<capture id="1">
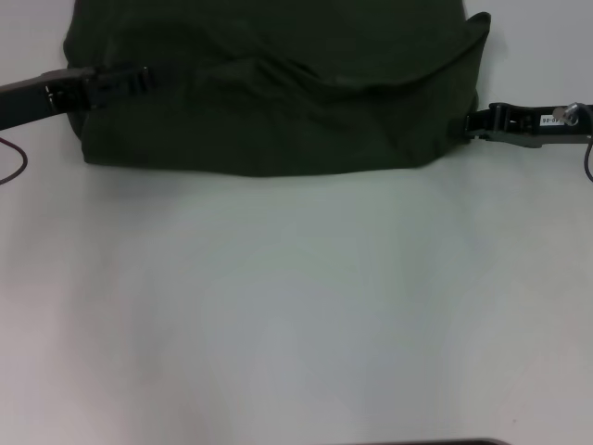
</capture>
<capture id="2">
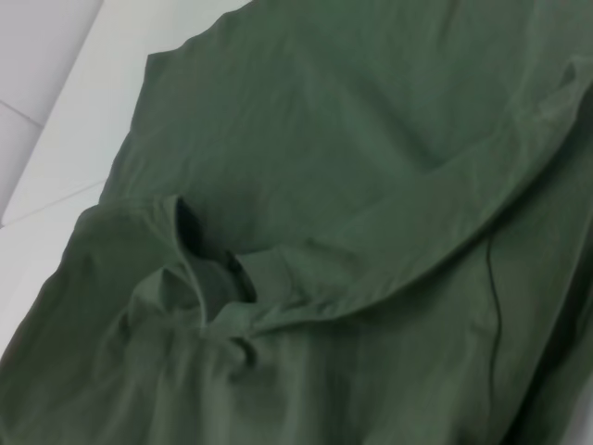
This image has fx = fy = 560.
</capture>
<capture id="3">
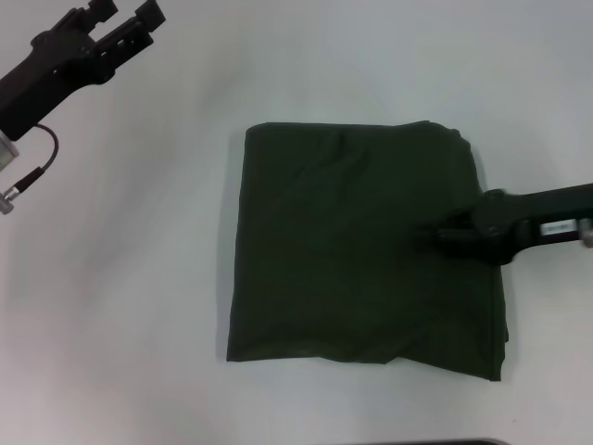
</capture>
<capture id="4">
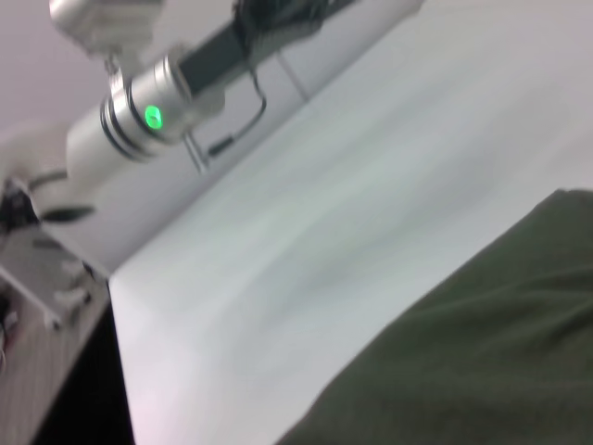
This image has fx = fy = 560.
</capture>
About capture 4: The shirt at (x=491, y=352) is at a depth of 277mm.
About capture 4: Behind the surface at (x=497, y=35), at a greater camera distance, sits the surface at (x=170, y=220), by 220mm.
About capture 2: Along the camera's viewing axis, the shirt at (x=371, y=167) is 323mm out.
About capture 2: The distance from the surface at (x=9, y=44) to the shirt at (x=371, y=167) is 803mm.
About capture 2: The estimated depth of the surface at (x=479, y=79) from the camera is 296mm.
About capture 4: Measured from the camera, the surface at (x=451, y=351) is 293mm away.
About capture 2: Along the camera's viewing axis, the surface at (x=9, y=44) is 895mm out.
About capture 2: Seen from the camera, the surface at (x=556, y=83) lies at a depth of 263mm.
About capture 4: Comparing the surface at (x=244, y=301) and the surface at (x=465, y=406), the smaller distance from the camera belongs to the surface at (x=465, y=406).
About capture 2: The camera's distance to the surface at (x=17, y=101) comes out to 893mm.
